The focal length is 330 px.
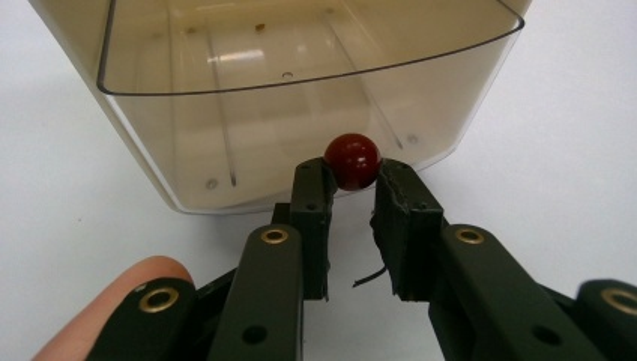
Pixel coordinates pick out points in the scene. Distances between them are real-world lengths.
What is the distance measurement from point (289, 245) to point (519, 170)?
0.495ft

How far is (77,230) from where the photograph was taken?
147 mm

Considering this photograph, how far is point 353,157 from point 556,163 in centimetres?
14.1

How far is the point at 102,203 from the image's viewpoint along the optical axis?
6.12 inches

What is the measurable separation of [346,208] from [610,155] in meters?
0.149

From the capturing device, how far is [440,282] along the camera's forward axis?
7.3cm

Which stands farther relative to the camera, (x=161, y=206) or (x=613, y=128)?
(x=613, y=128)

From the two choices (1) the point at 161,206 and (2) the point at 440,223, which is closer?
(2) the point at 440,223

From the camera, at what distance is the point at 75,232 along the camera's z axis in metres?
0.147

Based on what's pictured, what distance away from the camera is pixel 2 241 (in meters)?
0.144

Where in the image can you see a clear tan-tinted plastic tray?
(301, 113)

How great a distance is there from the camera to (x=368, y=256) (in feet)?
0.463

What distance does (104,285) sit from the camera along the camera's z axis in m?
0.133

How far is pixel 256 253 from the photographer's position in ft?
0.214

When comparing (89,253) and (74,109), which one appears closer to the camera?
(89,253)

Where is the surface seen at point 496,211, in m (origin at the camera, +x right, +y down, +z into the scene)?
(0.085, 0.015, 0.155)

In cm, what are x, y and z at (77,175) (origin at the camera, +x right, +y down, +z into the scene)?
(-12.3, -0.3, 16.5)

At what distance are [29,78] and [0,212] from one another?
0.105 m
